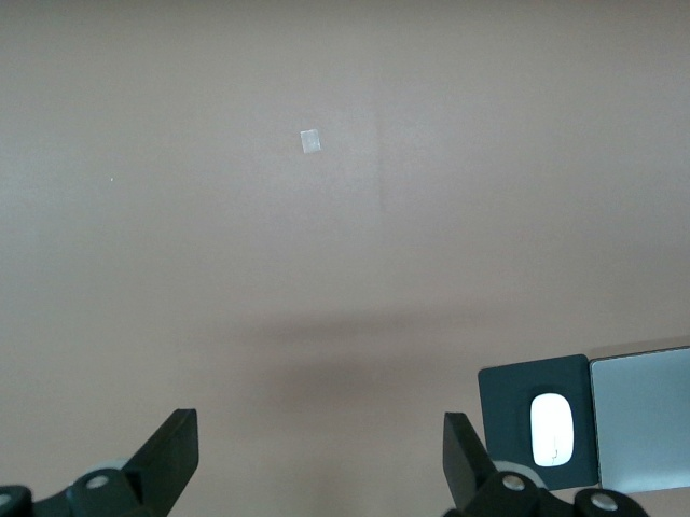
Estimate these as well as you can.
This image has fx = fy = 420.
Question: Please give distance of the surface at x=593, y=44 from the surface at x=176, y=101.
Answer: 577 millimetres

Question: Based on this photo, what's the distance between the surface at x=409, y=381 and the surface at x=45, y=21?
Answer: 715 millimetres

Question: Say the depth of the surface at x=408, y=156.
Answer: 582 millimetres

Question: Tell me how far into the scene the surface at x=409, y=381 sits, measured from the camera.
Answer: 615 millimetres

